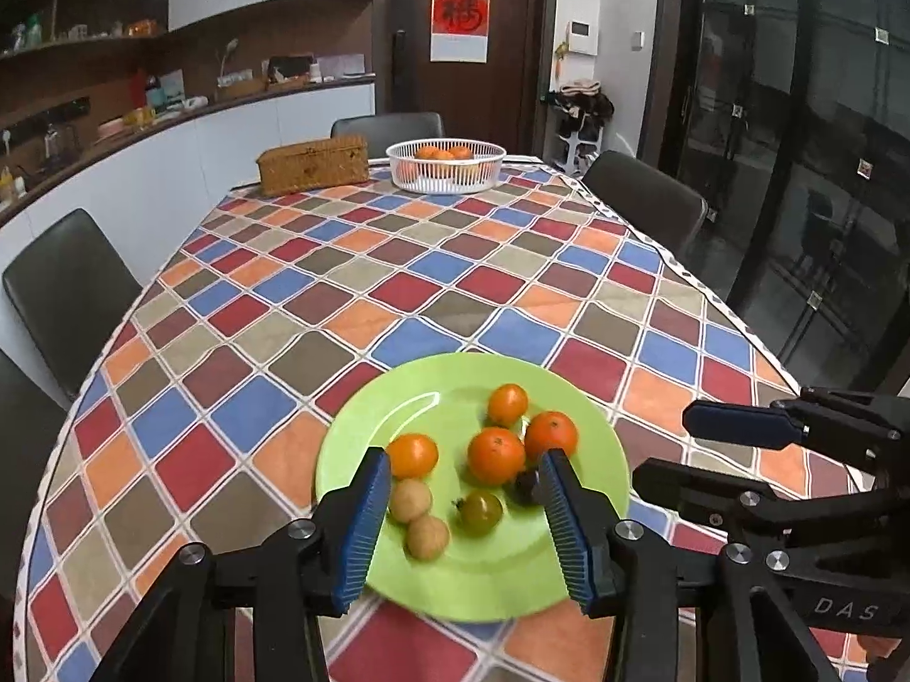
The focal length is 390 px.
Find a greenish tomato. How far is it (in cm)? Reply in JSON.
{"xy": [480, 512], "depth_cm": 22.3}
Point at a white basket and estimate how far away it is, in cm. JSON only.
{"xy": [446, 165], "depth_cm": 67.2}
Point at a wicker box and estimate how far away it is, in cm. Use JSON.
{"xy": [313, 164], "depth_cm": 72.3}
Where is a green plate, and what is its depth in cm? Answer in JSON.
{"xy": [444, 586], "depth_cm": 19.6}
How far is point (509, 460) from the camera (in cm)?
24.7
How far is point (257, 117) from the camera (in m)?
1.34
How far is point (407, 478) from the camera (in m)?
0.24
